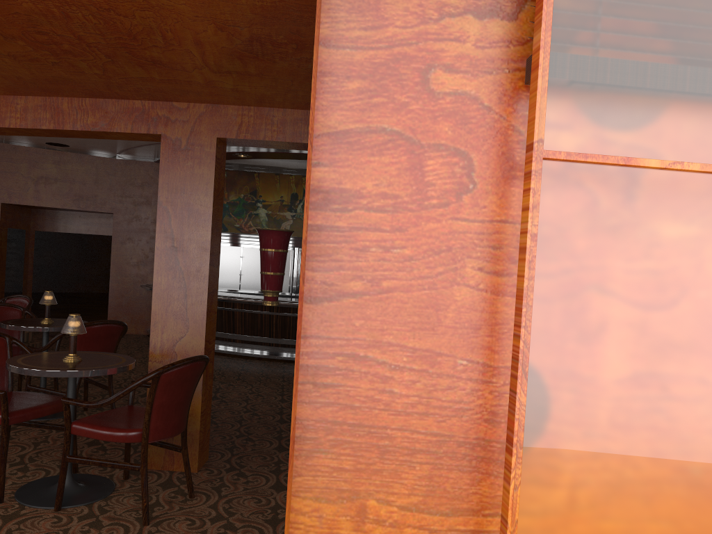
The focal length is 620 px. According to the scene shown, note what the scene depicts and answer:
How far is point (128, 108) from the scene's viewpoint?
3.76 metres

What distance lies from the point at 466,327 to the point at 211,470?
9.76 ft

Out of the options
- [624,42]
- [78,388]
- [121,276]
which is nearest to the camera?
[624,42]

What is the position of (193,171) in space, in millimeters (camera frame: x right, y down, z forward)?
(-986, -633, 3745)

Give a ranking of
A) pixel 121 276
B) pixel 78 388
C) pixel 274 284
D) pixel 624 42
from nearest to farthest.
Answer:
pixel 624 42
pixel 78 388
pixel 274 284
pixel 121 276

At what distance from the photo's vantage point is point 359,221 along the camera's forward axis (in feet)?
4.27

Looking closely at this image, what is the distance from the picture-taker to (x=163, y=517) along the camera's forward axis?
311cm

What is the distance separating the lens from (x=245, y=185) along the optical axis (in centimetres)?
1311

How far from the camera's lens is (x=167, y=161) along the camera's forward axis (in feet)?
12.3

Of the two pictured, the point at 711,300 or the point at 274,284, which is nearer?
the point at 711,300

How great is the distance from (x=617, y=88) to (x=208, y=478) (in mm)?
3249

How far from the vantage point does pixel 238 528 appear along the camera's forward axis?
9.98ft

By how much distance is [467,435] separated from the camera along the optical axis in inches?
52.2

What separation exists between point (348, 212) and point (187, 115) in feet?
9.09

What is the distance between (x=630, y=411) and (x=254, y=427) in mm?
3954

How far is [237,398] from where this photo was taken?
5828 mm

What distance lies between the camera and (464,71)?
1307 millimetres

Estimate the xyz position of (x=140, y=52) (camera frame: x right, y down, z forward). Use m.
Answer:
(-0.99, -1.03, 2.84)

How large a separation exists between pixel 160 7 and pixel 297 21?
0.51 meters

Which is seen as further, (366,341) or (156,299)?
(156,299)

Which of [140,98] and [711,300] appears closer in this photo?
[711,300]

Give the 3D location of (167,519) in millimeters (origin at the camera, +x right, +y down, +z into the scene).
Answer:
(-946, 1224, 3100)

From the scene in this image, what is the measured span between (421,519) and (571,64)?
0.99 m
